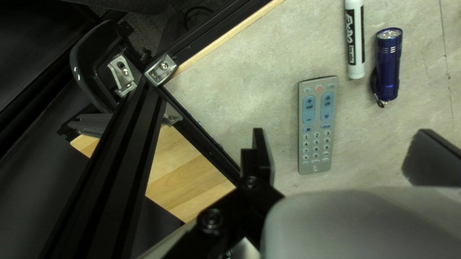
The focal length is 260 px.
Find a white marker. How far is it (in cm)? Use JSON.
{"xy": [355, 43], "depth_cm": 27.9}
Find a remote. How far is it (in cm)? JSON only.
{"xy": [316, 125], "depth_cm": 33.5}
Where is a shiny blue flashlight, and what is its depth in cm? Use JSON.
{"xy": [388, 67], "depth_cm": 29.6}
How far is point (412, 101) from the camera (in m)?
0.357
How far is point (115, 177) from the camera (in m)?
0.174
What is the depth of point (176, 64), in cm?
28.8
